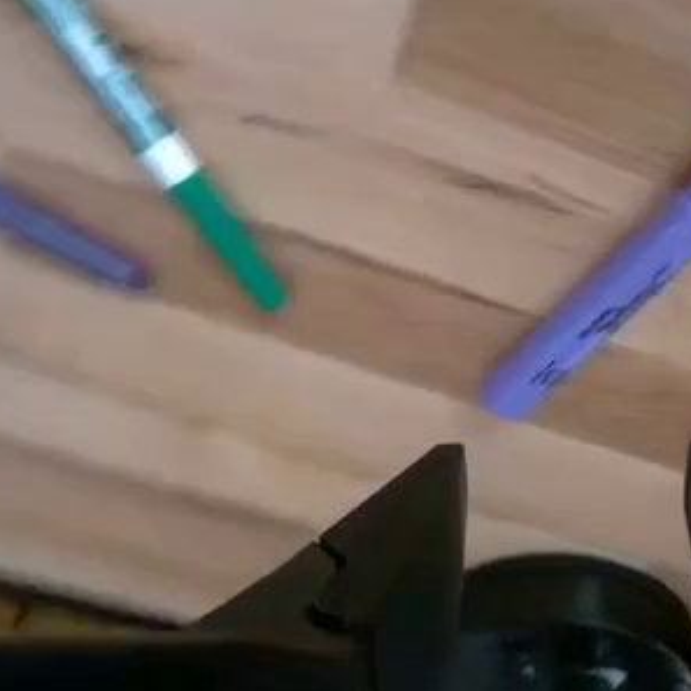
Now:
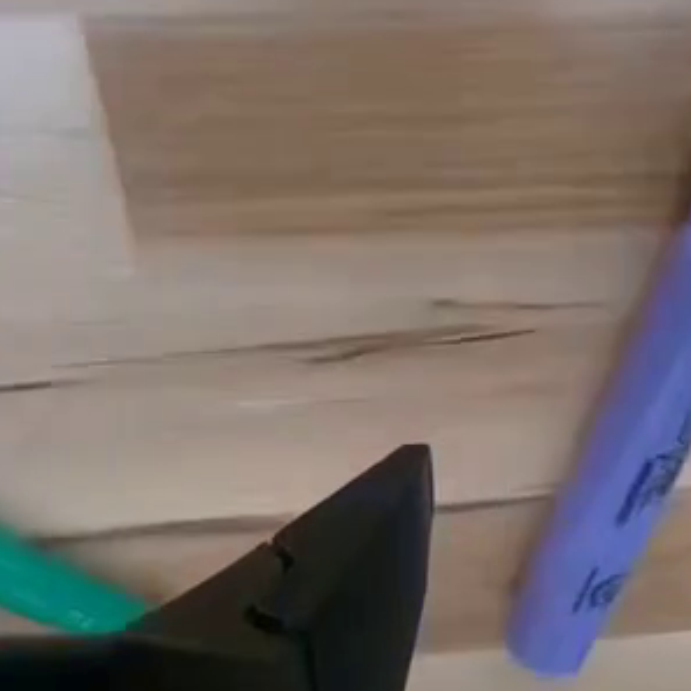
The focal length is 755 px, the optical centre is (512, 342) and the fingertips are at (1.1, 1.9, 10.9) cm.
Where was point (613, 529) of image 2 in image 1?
[574, 340]
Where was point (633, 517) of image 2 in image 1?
[589, 337]
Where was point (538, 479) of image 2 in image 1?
[538, 303]
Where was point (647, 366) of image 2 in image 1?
[627, 258]
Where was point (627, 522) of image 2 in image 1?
[584, 338]
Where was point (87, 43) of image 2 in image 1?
out of view
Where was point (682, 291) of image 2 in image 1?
[663, 223]
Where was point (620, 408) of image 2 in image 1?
[601, 277]
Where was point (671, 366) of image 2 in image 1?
[639, 262]
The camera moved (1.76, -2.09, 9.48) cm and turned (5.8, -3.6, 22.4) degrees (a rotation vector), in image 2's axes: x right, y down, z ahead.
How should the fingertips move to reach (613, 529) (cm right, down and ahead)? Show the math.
Same point in image 1: (574, 340)
Lens distortion: small
Corrected for the turn = (574, 340) rotated by (-5.8, 3.6, -22.4) degrees = (631, 382)
Parallax in y = 382 - 529 = -147 px
Pixels from centre = 382 - 342 = 40 px
Depth = (focal length * move down - pixels from centre * move ahead) / parallax = (755 * (-2.09) - 40 * 9.48) / (-147) = (-1577.95 - 379.2) / (-147) = -1957.15 / (-147) = 13.3 cm
Right of the camera = (x - centre x) * depth / focal length = (613 - 512) * 13.3 / 755 = 1.8 cm
Down from the camera = (y - centre y) * depth / focal length = (529 - 342) * 13.3 / 755 = 3.3 cm
Offset = (right, down, depth) - fingertips = (1.8, 3.3, 13.3) - (1.1, 1.9, 10.9) = (0.7, 1.4, 2.4) cm
Between the fingers? no
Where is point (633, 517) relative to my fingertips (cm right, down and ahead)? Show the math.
Same point in image 1: (589, 337)
Lens distortion: small
Corrected for the turn = (589, 337) rotated by (-5.8, 3.6, -22.4) degrees = (643, 373)
Parallax in y = 373 - 517 = -144 px
Pixels from centre = 373 - 342 = 31 px
Depth = (focal length * move down - pixels from centre * move ahead) / parallax = (755 * (-2.09) - 31 * 9.48) / (-144) = (-1577.95 - 293.88) / (-144) = -1871.83 / (-144) = 13.0 cm
Right of the camera = (x - centre x) * depth / focal length = (633 - 512) * 13.0 / 755 = 2.1 cm
Down from the camera = (y - centre y) * depth / focal length = (517 - 342) * 13.0 / 755 = 3.0 cm
Offset = (right, down, depth) - fingertips = (2.1, 3.0, 13.0) - (1.1, 1.9, 10.9) = (1.0, 1.1, 2.1) cm
Between the fingers? no
